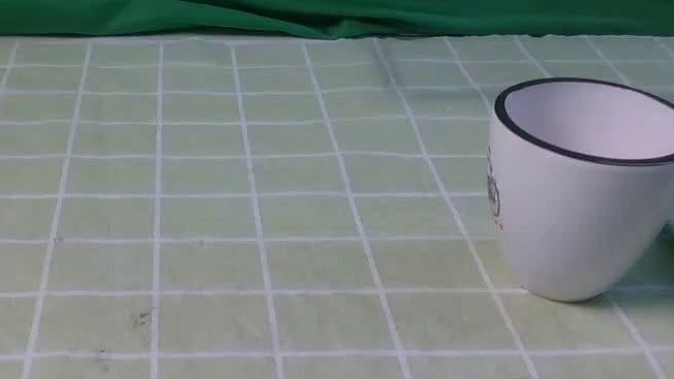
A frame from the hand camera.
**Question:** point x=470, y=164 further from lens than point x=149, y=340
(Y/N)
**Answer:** Y.

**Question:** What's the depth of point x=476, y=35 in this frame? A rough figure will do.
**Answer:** It's 0.66 meters away.

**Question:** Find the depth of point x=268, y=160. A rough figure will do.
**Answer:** 0.49 meters.

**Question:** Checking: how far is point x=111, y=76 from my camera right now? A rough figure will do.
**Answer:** Around 0.57 meters.

